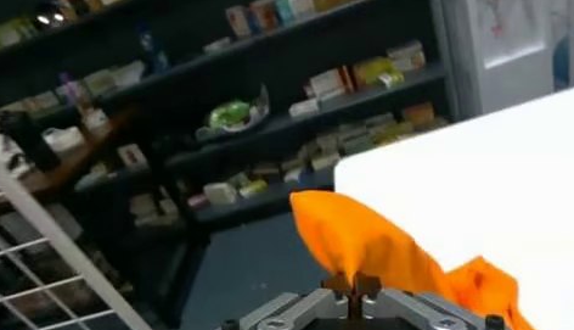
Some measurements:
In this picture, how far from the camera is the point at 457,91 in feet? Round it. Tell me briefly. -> Roughly 6 feet from the viewpoint.
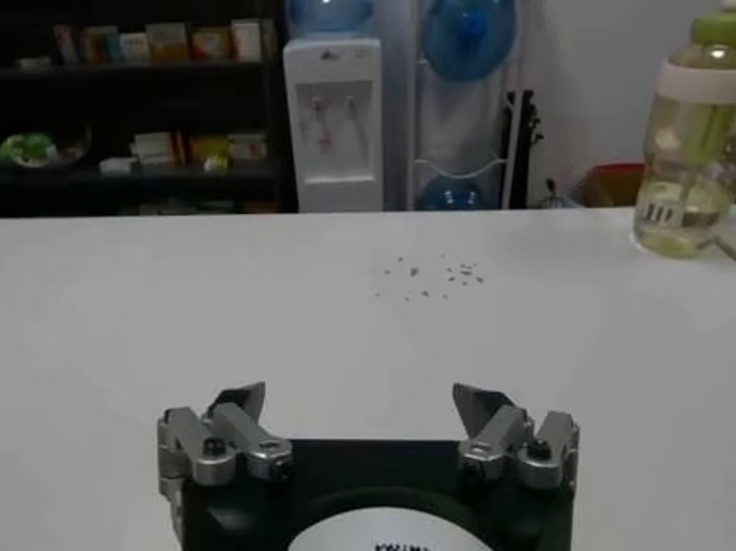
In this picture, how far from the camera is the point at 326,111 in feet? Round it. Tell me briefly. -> Roughly 5 feet from the viewpoint.
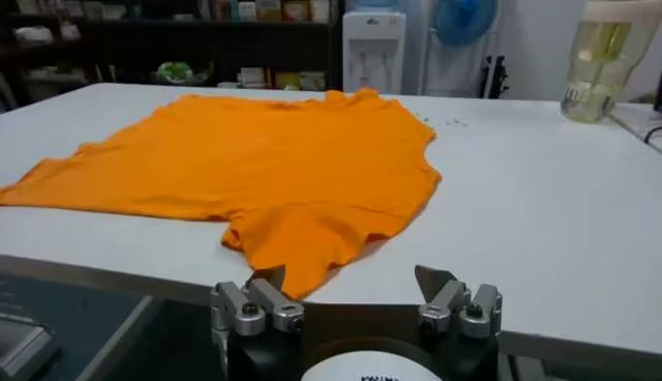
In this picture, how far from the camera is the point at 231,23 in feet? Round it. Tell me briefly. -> Roughly 6 feet from the viewpoint.
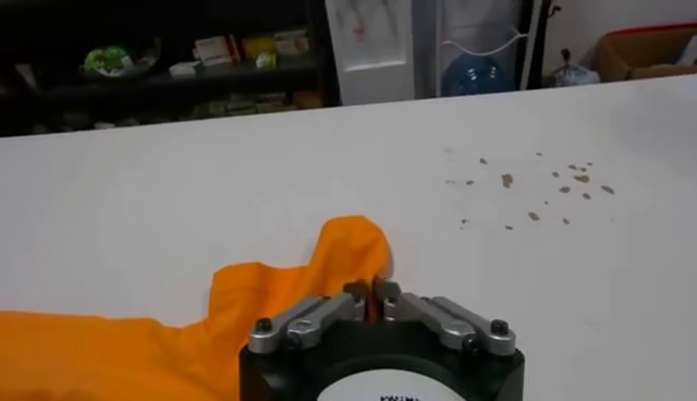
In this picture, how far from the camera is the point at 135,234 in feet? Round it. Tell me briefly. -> Roughly 1 foot from the viewpoint.
